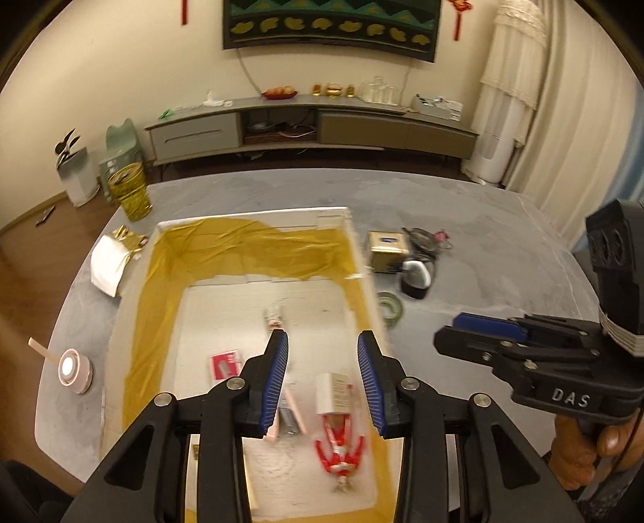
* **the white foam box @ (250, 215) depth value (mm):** 261
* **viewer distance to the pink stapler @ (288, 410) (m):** 0.22
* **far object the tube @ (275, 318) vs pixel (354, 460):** tube @ (275, 318)
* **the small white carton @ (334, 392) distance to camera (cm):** 22
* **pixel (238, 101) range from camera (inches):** 50
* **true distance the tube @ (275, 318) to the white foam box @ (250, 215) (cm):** 13
